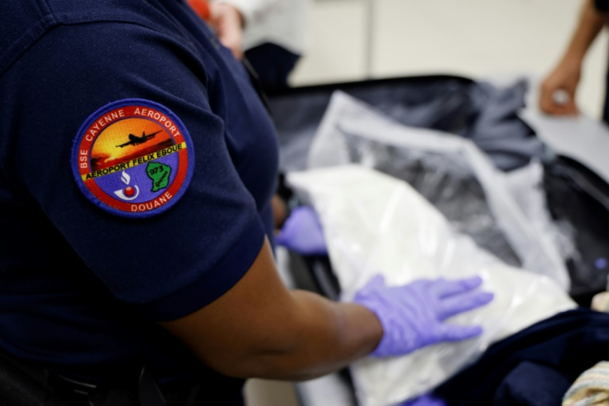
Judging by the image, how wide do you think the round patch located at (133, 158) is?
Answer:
0.090 m
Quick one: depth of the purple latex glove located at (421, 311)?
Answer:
0.943 m
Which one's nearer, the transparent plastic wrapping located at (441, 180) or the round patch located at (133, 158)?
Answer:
the round patch
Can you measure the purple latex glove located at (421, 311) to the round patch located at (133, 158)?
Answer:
0.420 m
